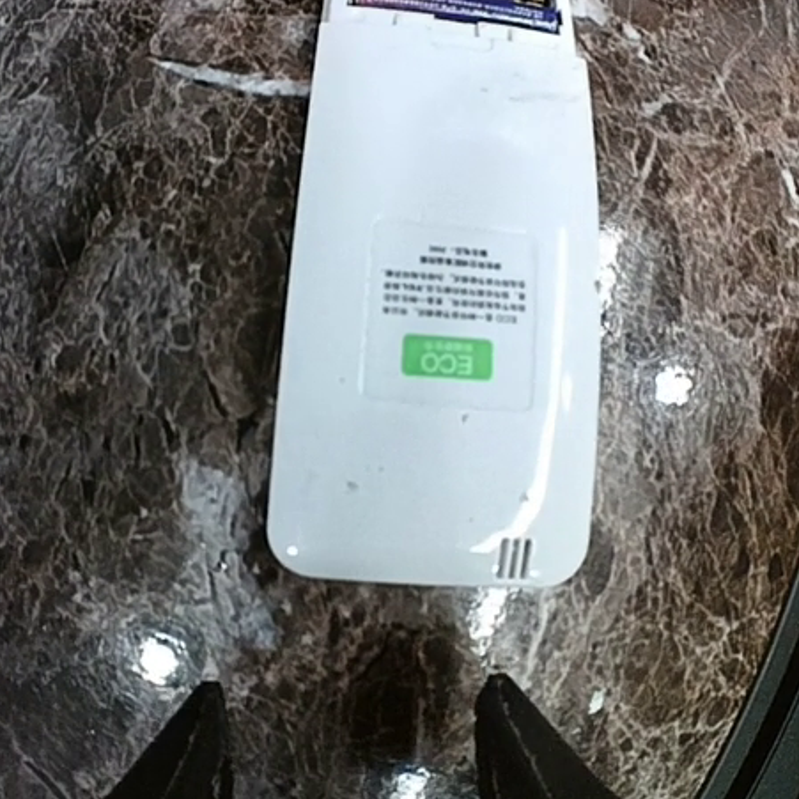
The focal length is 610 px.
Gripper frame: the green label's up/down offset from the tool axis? Approximately 5.1 centimetres up.
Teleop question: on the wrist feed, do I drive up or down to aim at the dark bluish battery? The gripper should go up.
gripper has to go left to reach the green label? no
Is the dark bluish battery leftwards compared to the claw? no
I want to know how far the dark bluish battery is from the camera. Looks like 10.6 centimetres.
